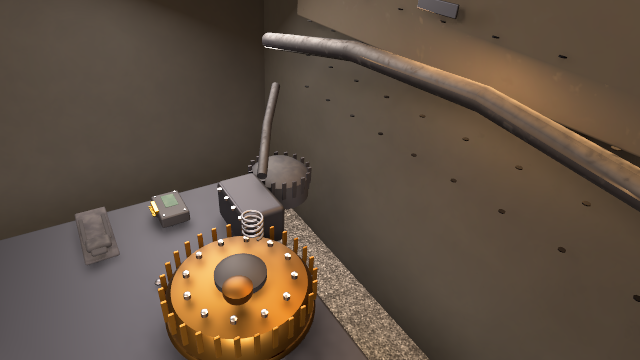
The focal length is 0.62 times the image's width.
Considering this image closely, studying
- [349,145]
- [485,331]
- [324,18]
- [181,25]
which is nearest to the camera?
[485,331]

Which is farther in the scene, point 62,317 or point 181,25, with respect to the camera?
point 181,25

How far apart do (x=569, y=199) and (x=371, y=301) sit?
1.405 metres

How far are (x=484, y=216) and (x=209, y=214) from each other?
45.71 inches

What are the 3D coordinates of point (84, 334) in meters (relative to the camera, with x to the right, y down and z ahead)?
(-0.740, 0.485, 1.258)

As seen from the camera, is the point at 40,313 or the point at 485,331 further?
the point at 485,331

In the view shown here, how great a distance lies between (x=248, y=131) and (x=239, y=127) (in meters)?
0.087

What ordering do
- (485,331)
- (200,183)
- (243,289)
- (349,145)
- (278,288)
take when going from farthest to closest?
(200,183) → (349,145) → (485,331) → (278,288) → (243,289)

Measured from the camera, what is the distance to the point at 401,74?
1.342 m

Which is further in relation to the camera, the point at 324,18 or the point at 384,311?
the point at 384,311

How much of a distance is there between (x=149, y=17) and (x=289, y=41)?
1.016 metres

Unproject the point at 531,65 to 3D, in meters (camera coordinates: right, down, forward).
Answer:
(0.627, -0.339, 1.186)

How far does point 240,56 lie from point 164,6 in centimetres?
57.3

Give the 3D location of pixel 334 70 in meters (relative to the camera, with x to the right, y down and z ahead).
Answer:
(0.079, -0.595, 2.177)

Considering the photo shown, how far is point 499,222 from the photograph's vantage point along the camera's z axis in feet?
4.990

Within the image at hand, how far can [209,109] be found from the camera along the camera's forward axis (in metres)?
2.829

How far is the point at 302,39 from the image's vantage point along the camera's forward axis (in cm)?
179.6

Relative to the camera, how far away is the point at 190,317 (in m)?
1.184

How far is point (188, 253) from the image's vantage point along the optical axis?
142.3cm

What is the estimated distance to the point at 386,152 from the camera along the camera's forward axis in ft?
6.500

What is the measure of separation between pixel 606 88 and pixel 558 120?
0.486 feet

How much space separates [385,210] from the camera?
2109mm

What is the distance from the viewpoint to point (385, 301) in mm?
2332
